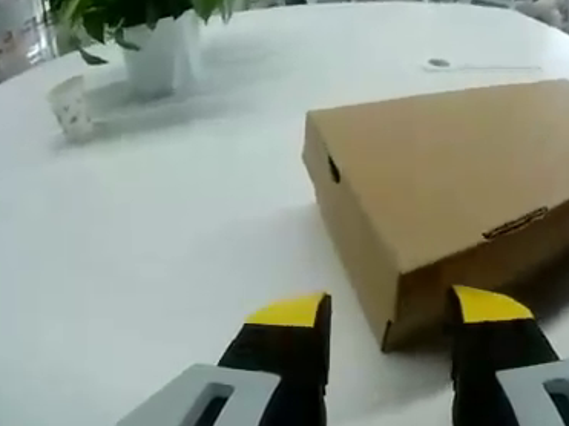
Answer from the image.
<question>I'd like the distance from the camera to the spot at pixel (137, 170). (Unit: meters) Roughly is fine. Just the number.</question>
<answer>0.36</answer>
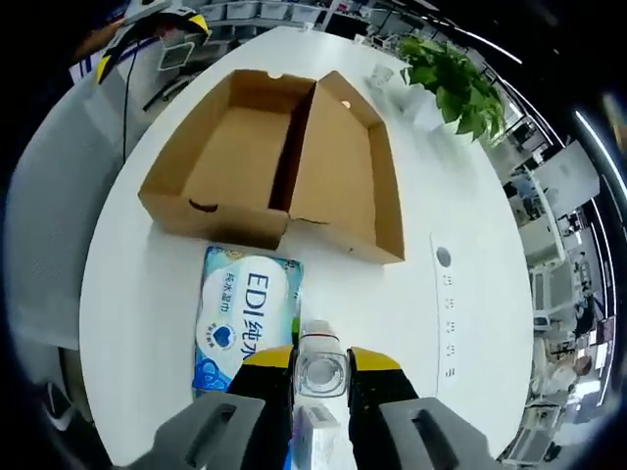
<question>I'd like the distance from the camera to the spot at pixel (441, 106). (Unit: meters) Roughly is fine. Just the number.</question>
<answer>0.35</answer>
